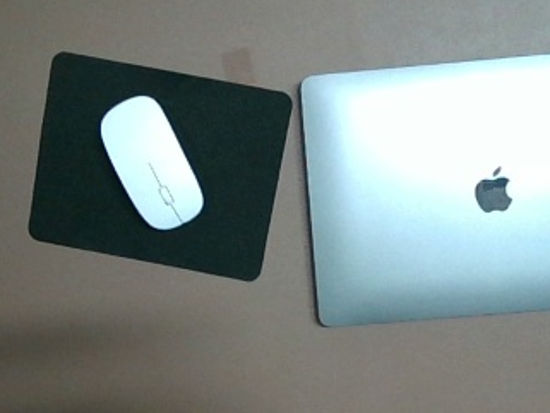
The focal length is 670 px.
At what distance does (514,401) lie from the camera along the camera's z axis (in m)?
0.569

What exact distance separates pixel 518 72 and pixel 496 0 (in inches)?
2.40

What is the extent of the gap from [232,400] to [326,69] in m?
0.295

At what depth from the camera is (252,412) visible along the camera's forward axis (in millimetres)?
574

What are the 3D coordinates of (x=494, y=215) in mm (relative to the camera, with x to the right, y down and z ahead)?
(183, 8, 560)

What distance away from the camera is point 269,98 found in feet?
1.866

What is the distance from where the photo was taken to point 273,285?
0.572 meters

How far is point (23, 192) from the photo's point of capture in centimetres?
57.6

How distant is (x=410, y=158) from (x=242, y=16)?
0.597 feet

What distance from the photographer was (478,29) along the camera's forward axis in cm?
56.4

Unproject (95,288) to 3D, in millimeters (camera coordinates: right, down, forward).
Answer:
(-158, 72, 576)

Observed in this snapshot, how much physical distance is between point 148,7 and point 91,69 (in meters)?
0.069

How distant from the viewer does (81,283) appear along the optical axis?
1.890 ft

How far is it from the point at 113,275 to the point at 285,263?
150 millimetres

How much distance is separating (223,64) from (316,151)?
0.348ft

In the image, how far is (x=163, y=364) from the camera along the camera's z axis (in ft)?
1.889

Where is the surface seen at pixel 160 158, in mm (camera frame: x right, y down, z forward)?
(-94, -38, 549)

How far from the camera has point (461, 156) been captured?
560mm
